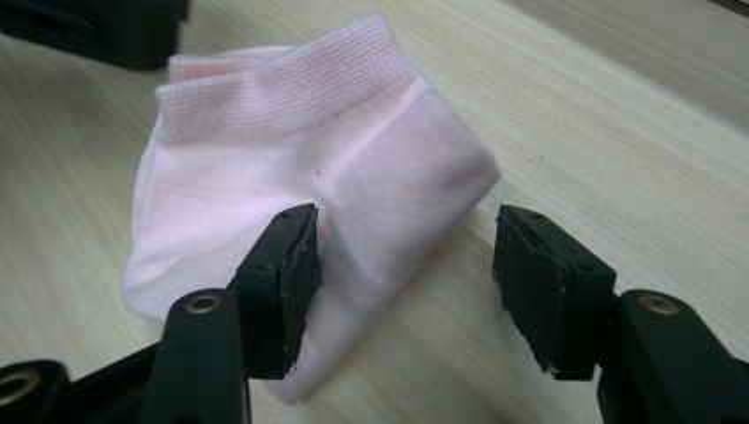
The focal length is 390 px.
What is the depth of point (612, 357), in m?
0.063
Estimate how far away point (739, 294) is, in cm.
10.1
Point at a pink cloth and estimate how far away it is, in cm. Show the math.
Position in the image: (315, 122)
Opposite edges: (168, 85), (400, 286)
Apparent size = √((400 − 168)² + (286 − 85)²) = 307 px
Real size ≈ 7.8 cm
Distance = focal length × real size / apparent size = 390 × 7.8 / 307 = 9.9 cm
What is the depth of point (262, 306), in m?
0.064
